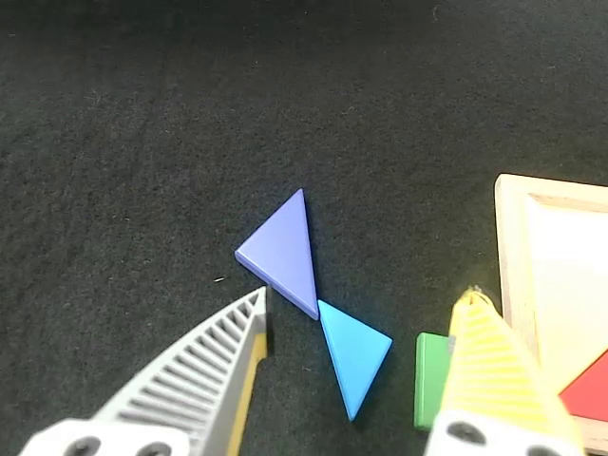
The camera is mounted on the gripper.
Question: Find which of the spot at pixel x=531, y=188 and the spot at pixel x=253, y=356 lies farther from the camera.
Answer: spot at pixel x=531, y=188

Question: Depth estimate for the blue triangle at x=354, y=351, please. In mm, please. Leave out the unit.
Answer: 172

Question: the camera and the purple triangle at x=281, y=253 more than 500 mm apart?
Answer: no

Question: Depth estimate for the spot at pixel x=368, y=344, please. In mm, please. Leave out the unit.
Answer: 174

